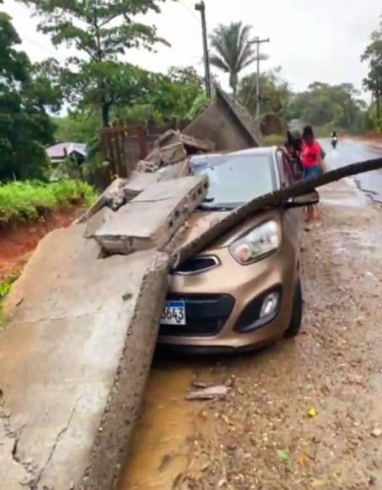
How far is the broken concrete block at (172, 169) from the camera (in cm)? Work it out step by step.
Edges: (156, 177), (188, 166)
Actual span ≈ 36.0 cm
Span in pixels = √((188 - 156)² + (177 - 166)²) = 34 px
Focal length ≈ 520 px
Depth = focal length × actual span / span in pixels = 520 × 36.0 / 34 = 550.6 cm
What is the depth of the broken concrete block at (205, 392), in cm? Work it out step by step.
Edges: (185, 397), (229, 390)
Actual span ≈ 30.7 cm
Span in pixels = √((229 - 185)² + (397 - 390)²) = 45 px
Depth = focal length × actual span / span in pixels = 520 × 30.7 / 45 = 354.8 cm
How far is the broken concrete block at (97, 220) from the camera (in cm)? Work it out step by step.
Edges: (109, 208), (84, 236)
Actual span ≈ 33.8 cm
Span in pixels = √((109 - 84)² + (236 - 208)²) = 38 px
Depth = focal length × actual span / span in pixels = 520 × 33.8 / 38 = 462.5 cm
